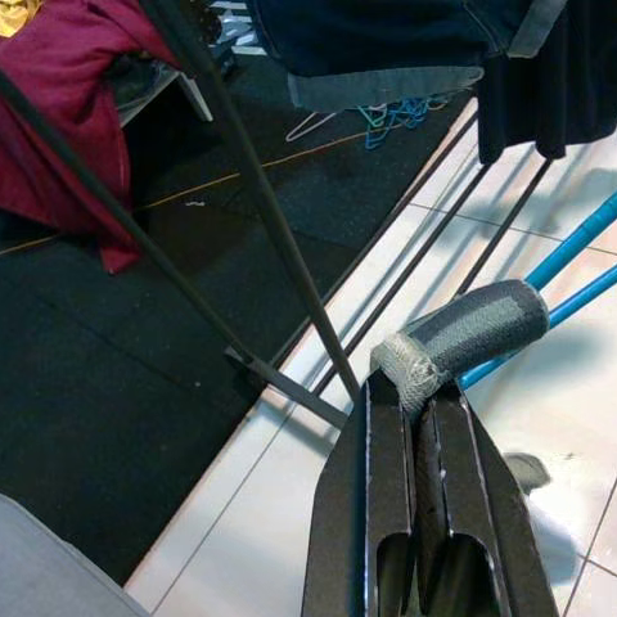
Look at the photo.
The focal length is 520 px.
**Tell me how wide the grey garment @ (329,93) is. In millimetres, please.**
Approx. 31 mm

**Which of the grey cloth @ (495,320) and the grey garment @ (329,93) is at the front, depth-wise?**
The grey cloth

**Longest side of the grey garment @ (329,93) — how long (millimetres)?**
Approx. 195 mm

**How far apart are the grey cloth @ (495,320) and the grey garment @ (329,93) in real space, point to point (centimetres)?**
Approx. 50.1 cm

